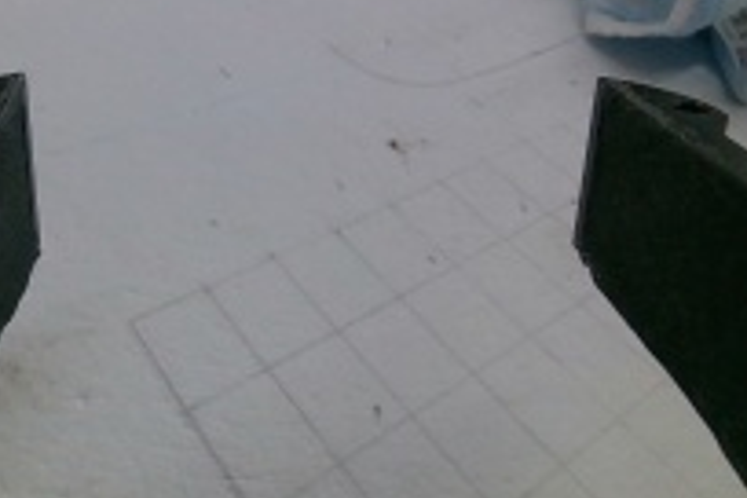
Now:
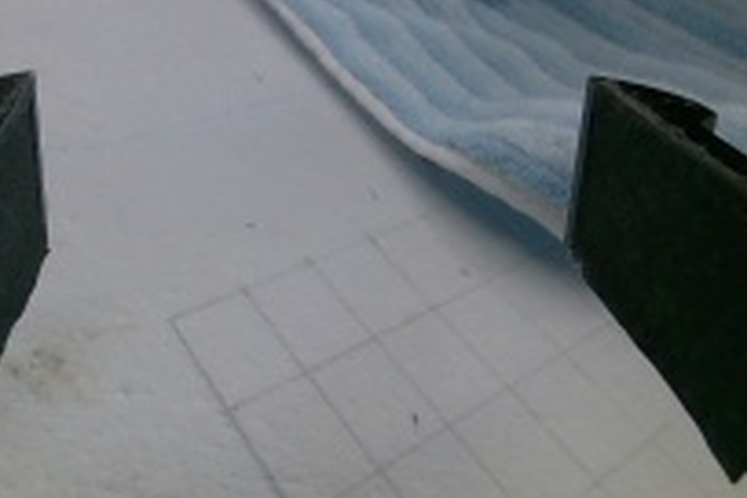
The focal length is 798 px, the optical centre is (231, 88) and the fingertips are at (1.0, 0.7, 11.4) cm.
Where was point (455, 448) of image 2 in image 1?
[418, 438]
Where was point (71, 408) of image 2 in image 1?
[28, 416]
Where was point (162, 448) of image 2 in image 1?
[120, 452]
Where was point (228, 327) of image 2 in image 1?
[189, 327]
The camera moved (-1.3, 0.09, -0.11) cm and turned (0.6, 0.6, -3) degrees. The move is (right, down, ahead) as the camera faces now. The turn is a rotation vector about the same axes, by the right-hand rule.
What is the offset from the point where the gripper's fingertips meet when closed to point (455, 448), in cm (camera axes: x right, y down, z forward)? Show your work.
Match in image 1: (418, 438)
Lens distortion: small
With the camera's turn undone = (418, 438) rotated by (-0.6, -0.6, 3) degrees = (391, 456)
Disparity in x = 391 - 455 = -64 px
Pixels from centre = 391 - 231 = 160 px
Depth = (focal length × move right - pixels from centre × move ahead) / disparity = (798 × (-1.3) - 160 × (-0.11)) / (-64) = (-1037.4 - (-17.6)) / (-64) = -1019.8 / (-64) = 15.9 cm
Right of the camera = (x - centre x) × depth / focal length = (455 - 231) × 15.9 / 798 = 4.5 cm
Down from the camera = (y - centre y) × depth / focal length = (448 - 88) × 15.9 / 798 = 7.2 cm
From the fingertips = (right, down, depth) - fingertips = (4.5, 7.2, 15.9) - (1.0, 0.7, 11.4) = (3.5, 6.5, 4.5) cm
If I closed now, would that point be between the fingertips? no
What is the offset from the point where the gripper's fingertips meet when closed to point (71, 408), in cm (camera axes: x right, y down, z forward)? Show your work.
Match in image 1: (28, 416)
Lens distortion: small
With the camera's turn undone = (28, 416) rotated by (-0.6, -0.6, 3) degrees = (1, 415)
Disparity in x = 1 - 71 = -70 px
Pixels from centre = 1 - 231 = -230 px
Depth = (focal length × move right - pixels from centre × move ahead) / disparity = (798 × (-1.3) - (-230) × (-0.11)) / (-70) = (-1037.4 - 25.3) / (-70) = -1062.7 / (-70) = 15.2 cm
Right of the camera = (x - centre x) × depth / focal length = (71 - 231) × 15.2 / 798 = -3.0 cm
Down from the camera = (y - centre y) × depth / focal length = (408 - 88) × 15.2 / 798 = 6.1 cm
From the fingertips = (right, down, depth) - fingertips = (-3.0, 6.1, 15.2) - (1.0, 0.7, 11.4) = (-4.0, 5.4, 3.8) cm
If I closed now, would that point be between the fingertips? no
